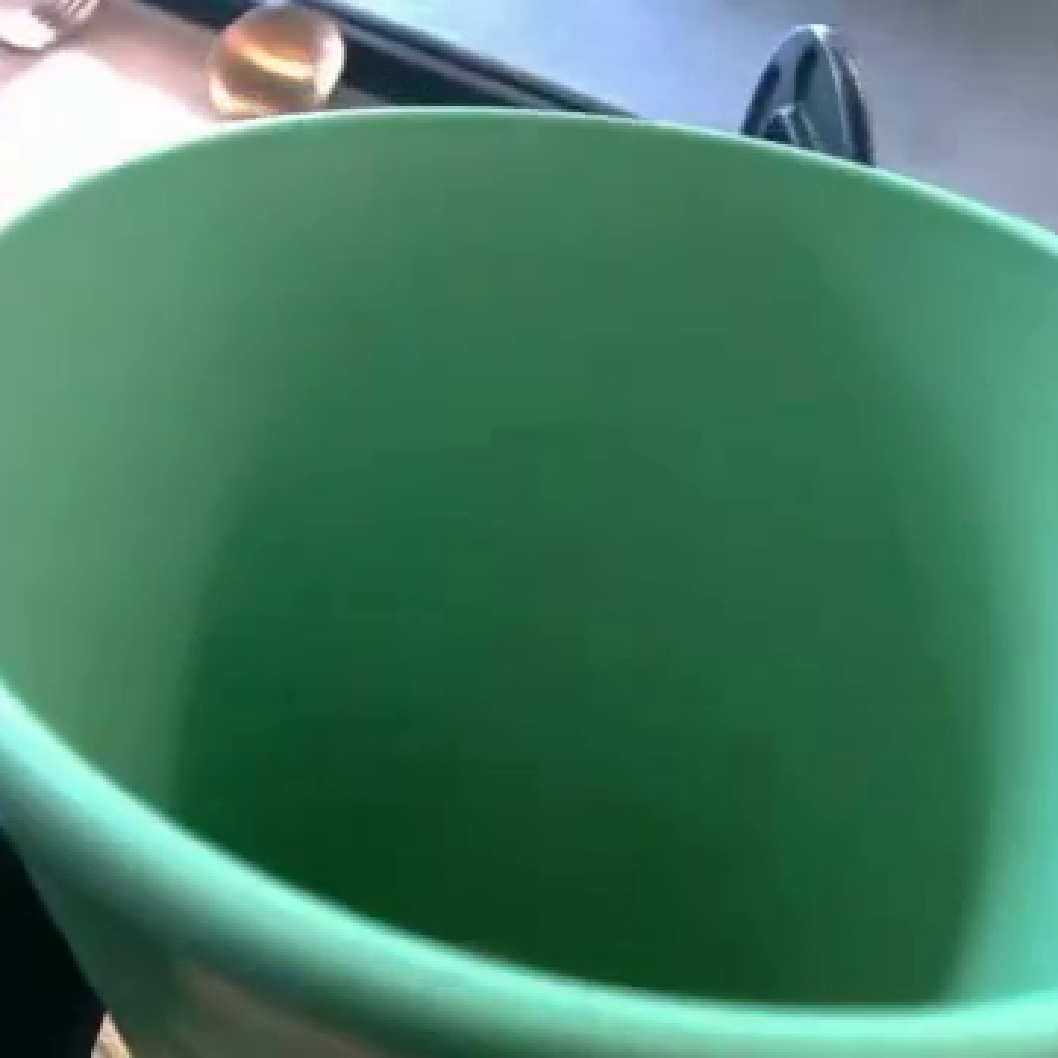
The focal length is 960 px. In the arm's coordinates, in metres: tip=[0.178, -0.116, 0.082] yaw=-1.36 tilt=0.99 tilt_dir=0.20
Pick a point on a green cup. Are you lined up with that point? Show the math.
Green cup: pixel (595, 556)
Where the gripper would land if lowered vertically: (459, 919)
Gap right in the image ≈ 0.010 m
Gap up in the image ≈ 0.013 m
Image right, in the arm's axes = (cos(yaw), sin(yaw)) = (cos(-1.36), sin(-1.36)) = (0.209, -0.978)
Image up, in the arm's axes = (-sin(yaw), cos(yaw)) = (0.978, 0.209)
Move = gap right × image right + gap up × image up = 0.010 × (0.209, -0.978) + 0.013 × (0.978, 0.209) = (0.015, -0.007) m
Target = tip + move = (0.178, -0.116) + (0.015, -0.007) = (0.193, -0.123) m
Length of the move = √(0.015² + (-0.007)²) = 0.017 m
Lined up (within 0.02 m)? 0.017 < 0.02, so yes
